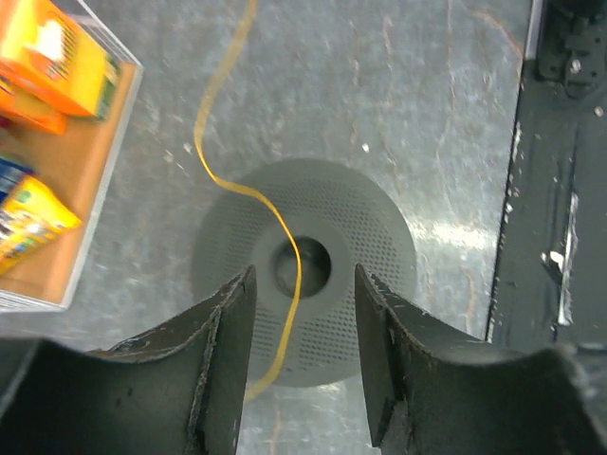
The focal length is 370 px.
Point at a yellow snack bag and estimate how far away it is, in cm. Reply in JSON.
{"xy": [34, 217], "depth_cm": 38.9}
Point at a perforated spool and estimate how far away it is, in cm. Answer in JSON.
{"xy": [329, 204], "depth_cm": 33.1}
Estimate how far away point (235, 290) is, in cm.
11.5
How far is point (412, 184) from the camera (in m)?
0.394
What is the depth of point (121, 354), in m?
0.065
